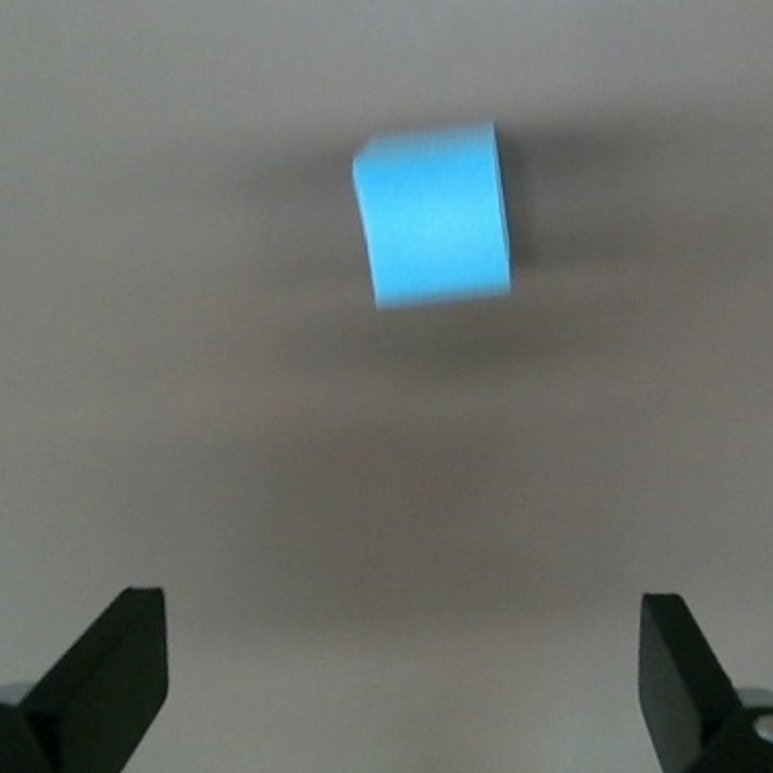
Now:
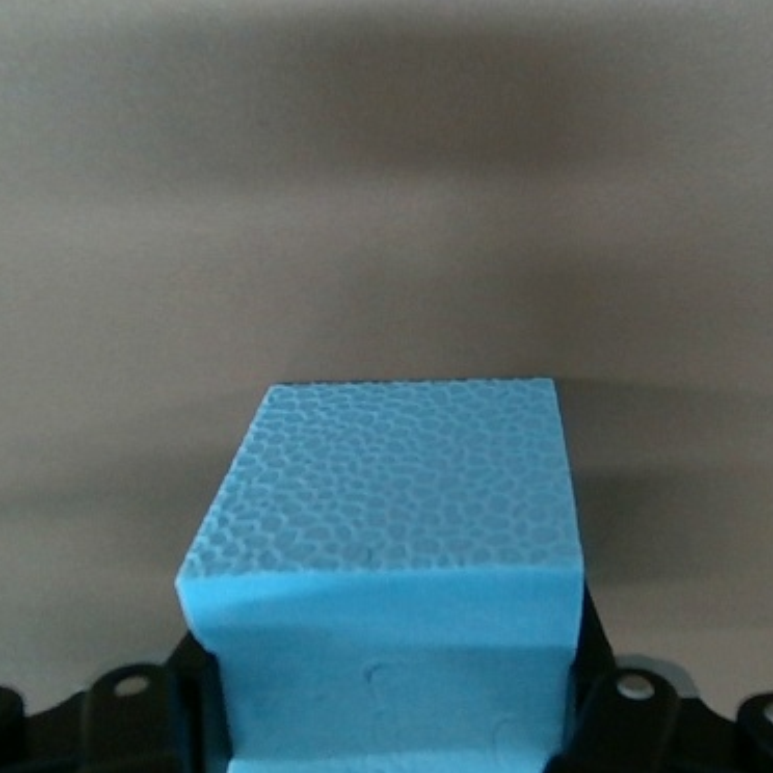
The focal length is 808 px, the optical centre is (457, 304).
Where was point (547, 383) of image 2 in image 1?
[501, 111]
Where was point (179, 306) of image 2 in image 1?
[343, 74]
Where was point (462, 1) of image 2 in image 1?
out of view
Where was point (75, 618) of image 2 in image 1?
[276, 244]
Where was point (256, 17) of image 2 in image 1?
out of view
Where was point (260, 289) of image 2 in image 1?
[379, 66]
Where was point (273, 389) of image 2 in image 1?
[381, 114]
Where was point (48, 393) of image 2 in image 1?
[280, 117]
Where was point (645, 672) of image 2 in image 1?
on the gripper
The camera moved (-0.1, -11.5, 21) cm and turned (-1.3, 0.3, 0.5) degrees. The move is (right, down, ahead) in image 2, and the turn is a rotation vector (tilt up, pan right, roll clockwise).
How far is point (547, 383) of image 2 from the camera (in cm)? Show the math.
In image 1: (501, 111)
Lens distortion: small
Without the rotation = (501, 111) rotated by (1.3, -0.3, -0.5) degrees = (495, 91)
Parallax in y = 91 - 383 = -292 px
Pixels from centre = 91 - 304 = -213 px
Depth = (focal length * move down - pixels from centre * move ahead) / parallax = (808 * (-11.5) - (-213) * 21) / (-292) = (-9292 - (-4473)) / (-292) = -4819 / (-292) = 16.5 cm
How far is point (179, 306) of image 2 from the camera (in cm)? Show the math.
In image 1: (343, 74)
Lens distortion: small
Without the rotation = (343, 74) rotated by (1.3, -0.3, -0.5) degrees = (336, 55)
Parallax in y = 55 - 306 = -251 px
Pixels from centre = 55 - 304 = -249 px
Depth = (focal length * move down - pixels from centre * move ahead) / parallax = (808 * (-11.5) - (-249) * 21) / (-251) = (-9292 - (-5229)) / (-251) = -4063 / (-251) = 16.2 cm
